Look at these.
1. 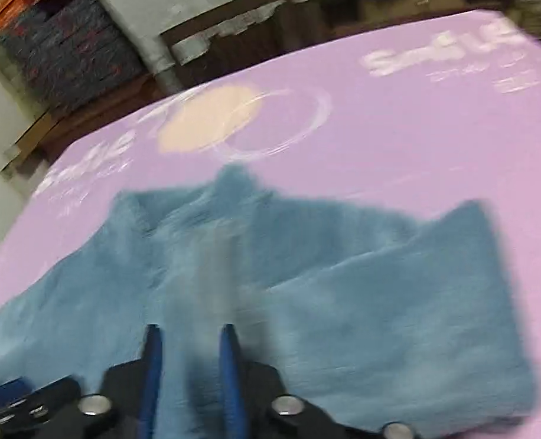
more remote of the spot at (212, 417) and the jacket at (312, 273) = The jacket at (312, 273)
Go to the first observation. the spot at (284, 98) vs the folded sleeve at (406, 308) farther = The spot at (284, 98)
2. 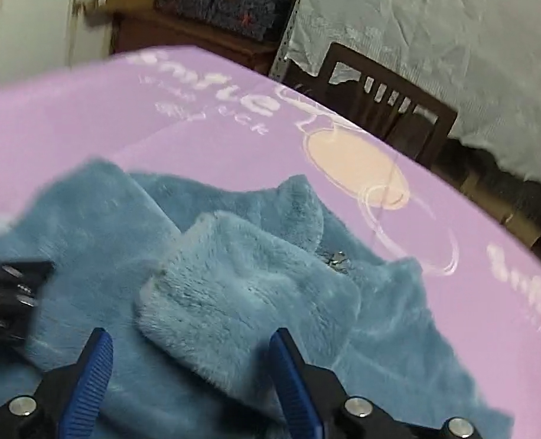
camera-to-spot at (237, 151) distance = 37.9 cm
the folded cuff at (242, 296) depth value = 14.7 cm
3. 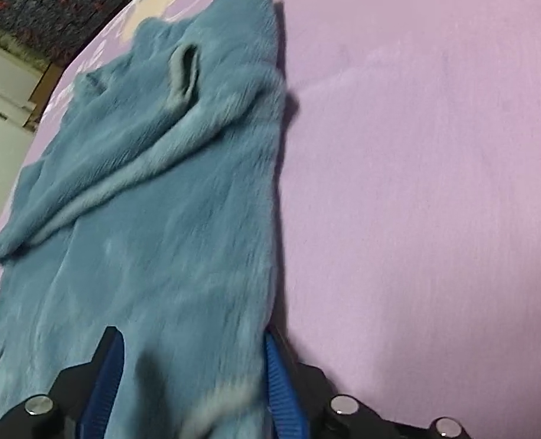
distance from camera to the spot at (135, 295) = 15.4 cm
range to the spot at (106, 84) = 31.7 cm
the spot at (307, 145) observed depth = 16.1 cm
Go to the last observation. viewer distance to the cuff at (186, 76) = 20.0 cm
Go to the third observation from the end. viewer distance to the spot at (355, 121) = 36.6 cm
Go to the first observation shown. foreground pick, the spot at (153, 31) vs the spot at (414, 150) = The spot at (414, 150)
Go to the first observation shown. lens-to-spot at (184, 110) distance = 53.7 cm
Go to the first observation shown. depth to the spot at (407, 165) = 29.3 cm
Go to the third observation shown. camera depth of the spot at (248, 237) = 13.5 cm
